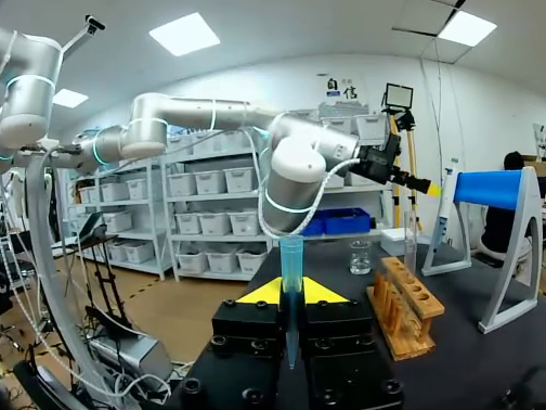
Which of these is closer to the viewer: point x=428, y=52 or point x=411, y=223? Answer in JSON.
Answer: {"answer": "point x=411, y=223"}
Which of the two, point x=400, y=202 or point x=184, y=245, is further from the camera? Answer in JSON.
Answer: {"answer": "point x=184, y=245"}
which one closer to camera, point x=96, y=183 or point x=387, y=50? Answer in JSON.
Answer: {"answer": "point x=387, y=50"}
